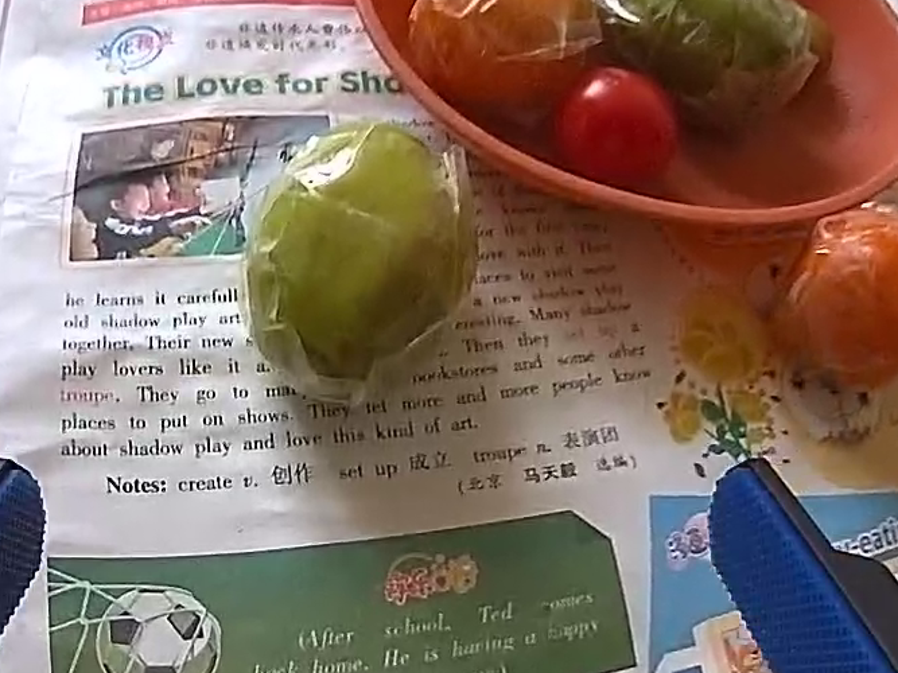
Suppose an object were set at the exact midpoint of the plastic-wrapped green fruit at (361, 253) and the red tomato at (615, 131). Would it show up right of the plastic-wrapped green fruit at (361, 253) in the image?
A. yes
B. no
A
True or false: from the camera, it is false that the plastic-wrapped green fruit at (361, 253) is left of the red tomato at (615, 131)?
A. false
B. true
A
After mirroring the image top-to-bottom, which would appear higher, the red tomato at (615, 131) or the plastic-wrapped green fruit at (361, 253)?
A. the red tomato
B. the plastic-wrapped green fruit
B
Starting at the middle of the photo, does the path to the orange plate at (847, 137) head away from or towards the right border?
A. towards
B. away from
A
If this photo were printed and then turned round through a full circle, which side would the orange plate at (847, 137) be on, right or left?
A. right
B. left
A
